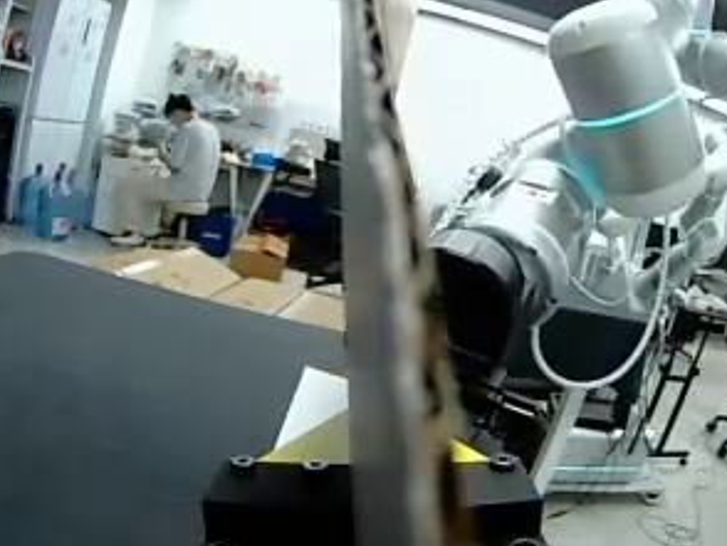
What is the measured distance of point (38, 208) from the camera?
126.10 inches

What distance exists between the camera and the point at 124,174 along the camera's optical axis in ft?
11.75

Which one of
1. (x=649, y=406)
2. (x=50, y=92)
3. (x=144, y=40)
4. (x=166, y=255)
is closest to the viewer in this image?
(x=166, y=255)

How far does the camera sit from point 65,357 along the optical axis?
0.44 m

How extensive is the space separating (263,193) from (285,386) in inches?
157.73

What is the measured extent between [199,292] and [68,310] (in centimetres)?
93.3

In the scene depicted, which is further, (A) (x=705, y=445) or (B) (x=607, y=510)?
(A) (x=705, y=445)

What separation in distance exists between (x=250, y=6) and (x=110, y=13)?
4.660 ft

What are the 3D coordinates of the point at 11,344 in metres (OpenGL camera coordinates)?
(-0.341, -0.078, -0.422)

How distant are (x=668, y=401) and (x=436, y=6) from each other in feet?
13.05

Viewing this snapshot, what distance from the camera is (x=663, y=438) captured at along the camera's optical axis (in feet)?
6.67

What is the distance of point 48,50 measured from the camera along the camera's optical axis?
313.6cm

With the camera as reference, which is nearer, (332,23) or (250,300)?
(250,300)

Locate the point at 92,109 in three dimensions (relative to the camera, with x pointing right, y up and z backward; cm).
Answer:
(-242.2, 139.9, -403.7)

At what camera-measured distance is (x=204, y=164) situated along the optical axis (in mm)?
3688

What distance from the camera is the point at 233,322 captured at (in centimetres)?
65.3

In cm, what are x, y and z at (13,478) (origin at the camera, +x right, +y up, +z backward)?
(-22.5, -13.9, -26.5)

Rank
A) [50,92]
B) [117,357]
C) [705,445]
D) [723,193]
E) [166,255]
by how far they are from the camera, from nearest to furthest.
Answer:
[117,357]
[723,193]
[166,255]
[705,445]
[50,92]

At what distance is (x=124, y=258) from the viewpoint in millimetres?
1557

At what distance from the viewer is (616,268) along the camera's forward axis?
1.86 meters

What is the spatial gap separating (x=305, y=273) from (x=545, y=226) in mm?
3863

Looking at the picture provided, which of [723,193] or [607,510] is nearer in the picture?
[723,193]

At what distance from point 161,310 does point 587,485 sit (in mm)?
1598
